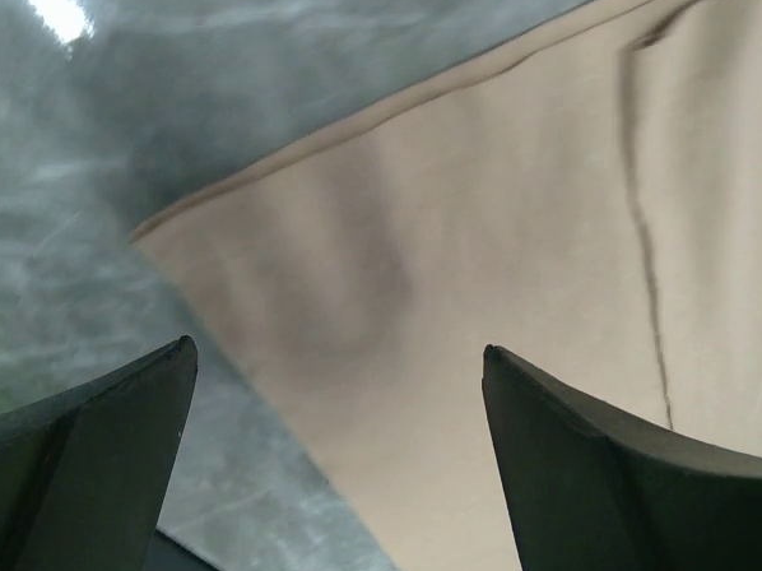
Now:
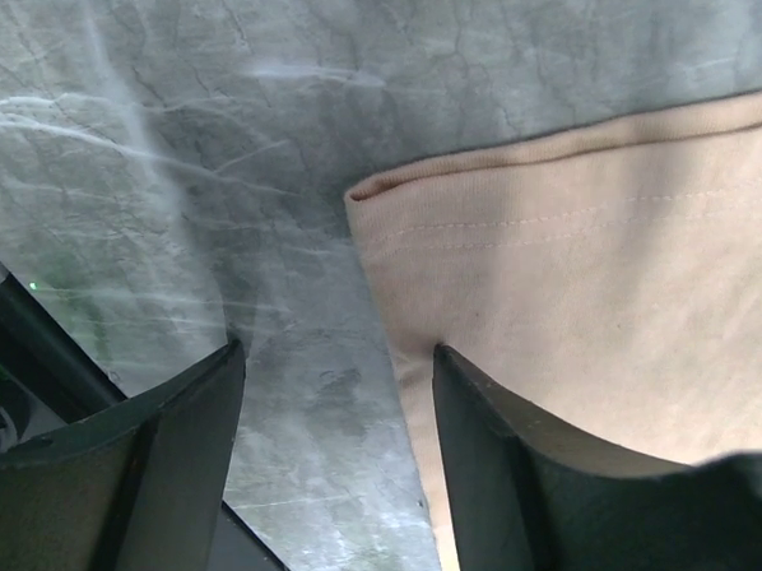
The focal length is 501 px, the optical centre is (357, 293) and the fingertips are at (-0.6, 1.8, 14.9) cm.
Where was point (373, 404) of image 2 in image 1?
[238, 398]
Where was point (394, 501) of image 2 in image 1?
[302, 486]
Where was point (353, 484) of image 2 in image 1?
[260, 479]
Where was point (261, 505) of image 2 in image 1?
[192, 523]
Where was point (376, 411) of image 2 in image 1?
[243, 403]
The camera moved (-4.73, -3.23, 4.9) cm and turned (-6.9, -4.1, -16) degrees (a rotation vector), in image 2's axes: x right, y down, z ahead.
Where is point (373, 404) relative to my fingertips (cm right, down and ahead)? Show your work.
Same point in image 1: (238, 398)
Lens distortion: small
Corrected for the turn = (238, 398) rotated by (6.9, 4.1, 16) degrees = (261, 305)
Disparity in x = 261 - 373 = -112 px
Pixels from centre = 261 - 357 = -96 px
Depth = (focal length * move right - pixels from centre * move ahead) / disparity = (501 * (-4.73) - (-96) * 4.9) / (-112) = (-2369.73 - (-470.4)) / (-112) = -1899.33 / (-112) = 17.0 cm
Right of the camera = (x - centre x) * depth / focal length = (373 - 357) * 17.0 / 501 = 0.5 cm
Down from the camera = (y - centre y) * depth / focal length = (404 - 293) * 17.0 / 501 = 3.8 cm
Offset = (right, down, depth) - fingertips = (0.5, 3.8, 17.0) - (-0.6, 1.8, 14.9) = (1.1, 2.0, 2.1) cm
Would closing now pinch that exact spot? no
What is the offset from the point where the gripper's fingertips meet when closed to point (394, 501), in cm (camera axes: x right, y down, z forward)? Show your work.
Same point in image 1: (302, 486)
Lens distortion: small
Corrected for the turn = (302, 486) rotated by (6.9, 4.1, 16) degrees = (298, 402)
Disparity in y = 402 - 501 = -99 px
Pixels from centre = 402 - 293 = 109 px
Depth = (focal length * move down - pixels from centre * move ahead) / disparity = (501 * (-3.23) - 109 * 4.9) / (-99) = (-1618.23 - 534.1) / (-99) = -2152.33 / (-99) = 21.7 cm
Right of the camera = (x - centre x) * depth / focal length = (394 - 357) * 21.7 / 501 = 1.6 cm
Down from the camera = (y - centre y) * depth / focal length = (501 - 293) * 21.7 / 501 = 9.0 cm
Offset = (right, down, depth) - fingertips = (1.6, 9.0, 21.7) - (-0.6, 1.8, 14.9) = (2.2, 7.2, 6.8) cm
Would closing now pinch that exact spot? no
